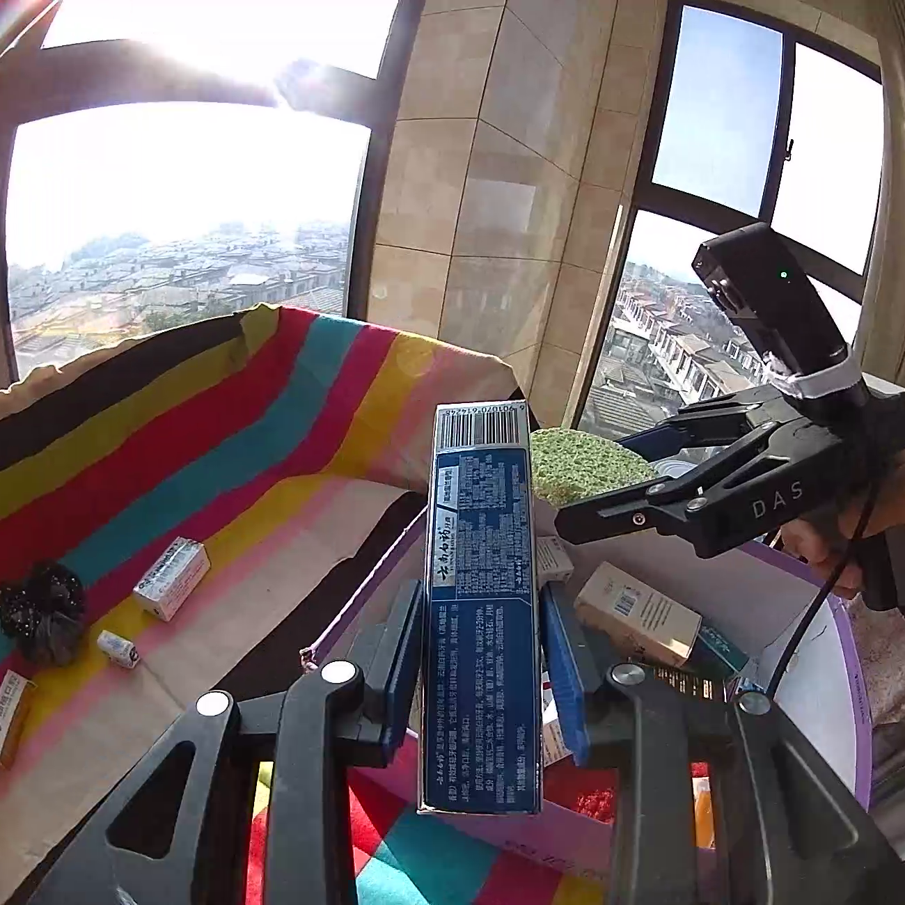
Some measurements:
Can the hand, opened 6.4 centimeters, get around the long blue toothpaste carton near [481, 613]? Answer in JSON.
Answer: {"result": true}
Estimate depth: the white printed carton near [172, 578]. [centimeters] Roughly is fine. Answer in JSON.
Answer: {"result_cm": 26}
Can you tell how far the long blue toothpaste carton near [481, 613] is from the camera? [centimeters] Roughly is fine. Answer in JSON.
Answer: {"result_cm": 10}
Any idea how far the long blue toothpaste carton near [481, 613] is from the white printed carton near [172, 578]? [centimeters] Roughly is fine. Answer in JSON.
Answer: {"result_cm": 29}
